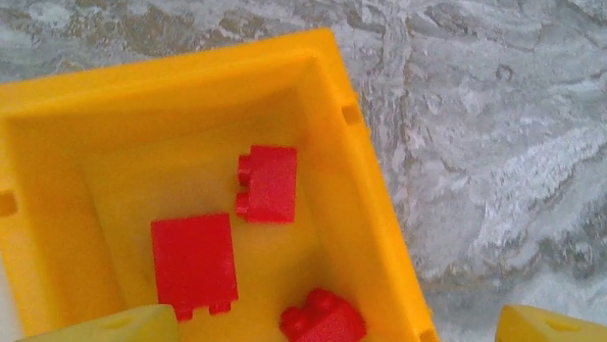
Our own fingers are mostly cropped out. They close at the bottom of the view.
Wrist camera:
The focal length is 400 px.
Q: Looking at the image, how far left or right of the fingertips is the red lego at 324,329? In inches, please.
A: left: 0.2 inches
Q: What is the up/down distance the TCP must travel in the tool frame to align with the red lego at 324,329? In inches, please.
A: down: 2.7 inches
